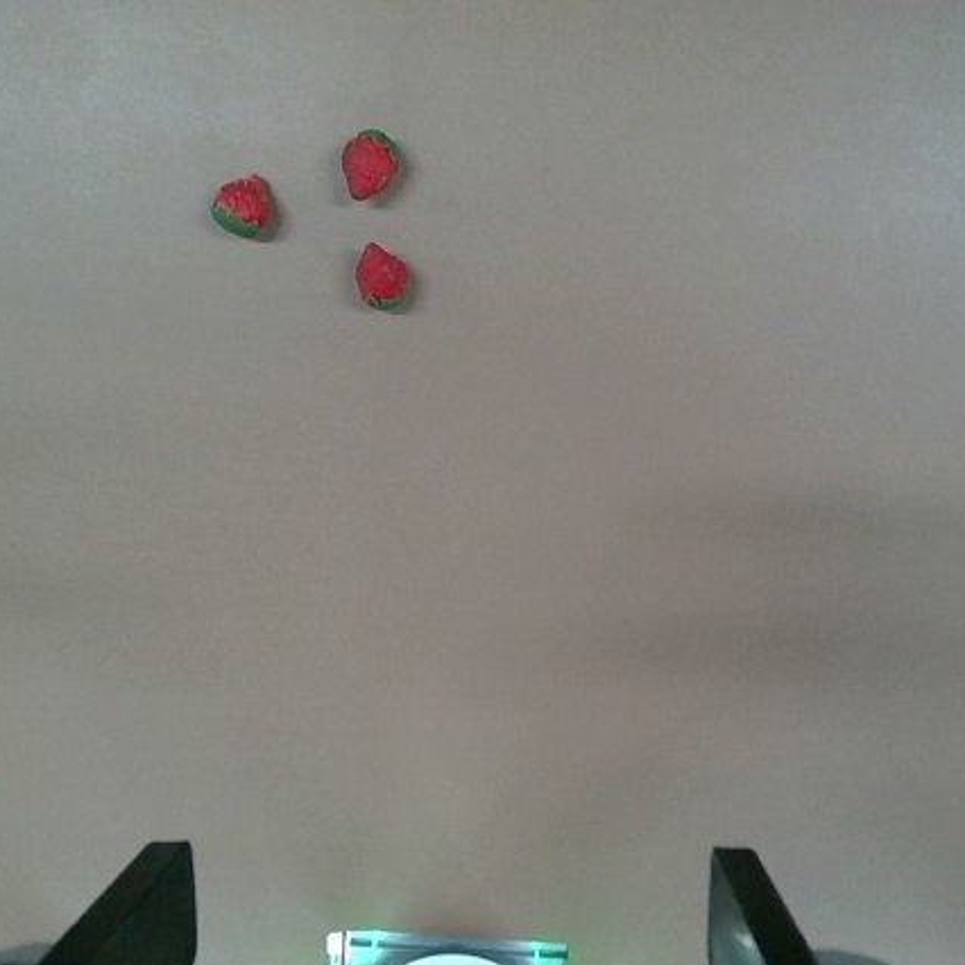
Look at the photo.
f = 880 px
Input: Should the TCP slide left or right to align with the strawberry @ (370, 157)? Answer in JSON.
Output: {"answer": "left"}
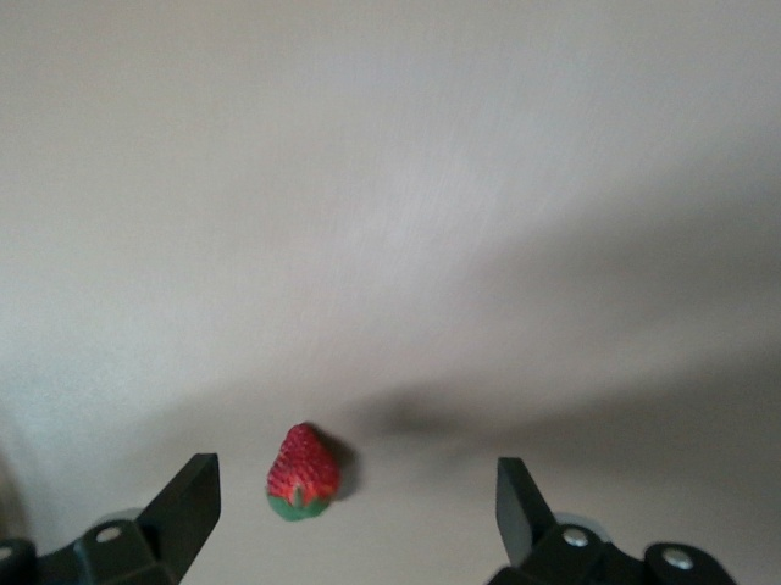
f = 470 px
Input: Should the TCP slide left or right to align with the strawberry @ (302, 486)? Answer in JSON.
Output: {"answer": "left"}
